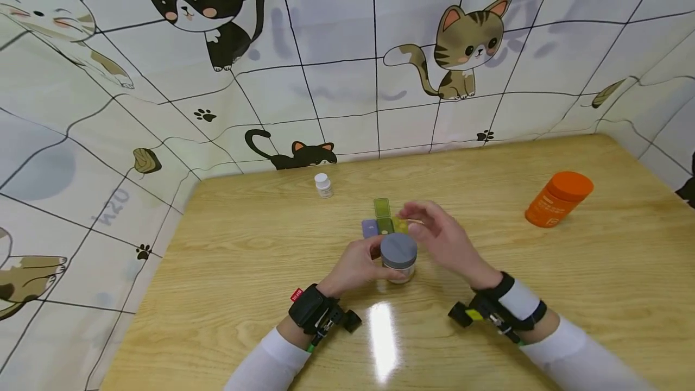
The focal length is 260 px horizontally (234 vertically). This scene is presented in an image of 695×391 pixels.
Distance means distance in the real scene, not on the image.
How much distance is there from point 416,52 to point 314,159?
0.326 meters

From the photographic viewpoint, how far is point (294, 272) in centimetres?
47.4

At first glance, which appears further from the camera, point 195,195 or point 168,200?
point 195,195

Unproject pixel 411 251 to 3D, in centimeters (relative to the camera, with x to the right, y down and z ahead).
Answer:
(9.5, 8.5, 35.9)

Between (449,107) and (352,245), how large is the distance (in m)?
0.357

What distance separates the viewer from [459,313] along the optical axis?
1.106 ft

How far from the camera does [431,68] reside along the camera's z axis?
1.420 feet

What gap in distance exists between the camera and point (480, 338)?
1.183 ft

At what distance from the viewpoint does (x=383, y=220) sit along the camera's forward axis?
499 mm

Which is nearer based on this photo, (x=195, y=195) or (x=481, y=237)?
(x=481, y=237)

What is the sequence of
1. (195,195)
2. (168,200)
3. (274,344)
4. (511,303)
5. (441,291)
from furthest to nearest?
1. (195,195)
2. (168,200)
3. (441,291)
4. (274,344)
5. (511,303)

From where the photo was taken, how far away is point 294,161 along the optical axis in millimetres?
635

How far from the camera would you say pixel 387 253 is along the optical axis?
36.3cm

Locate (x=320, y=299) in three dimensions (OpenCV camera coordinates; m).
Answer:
(-0.030, 0.151, 0.340)

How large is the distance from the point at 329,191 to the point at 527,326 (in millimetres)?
405

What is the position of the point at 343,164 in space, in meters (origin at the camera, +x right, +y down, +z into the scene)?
(0.001, -0.090, 0.649)

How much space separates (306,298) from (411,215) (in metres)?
0.195

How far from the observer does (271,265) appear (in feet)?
1.604

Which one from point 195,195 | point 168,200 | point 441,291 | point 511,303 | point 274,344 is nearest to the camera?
point 511,303

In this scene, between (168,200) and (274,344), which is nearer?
(274,344)

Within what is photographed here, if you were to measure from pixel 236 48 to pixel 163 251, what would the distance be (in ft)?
1.506

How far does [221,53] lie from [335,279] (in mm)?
392

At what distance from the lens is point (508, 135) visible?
1.832 ft
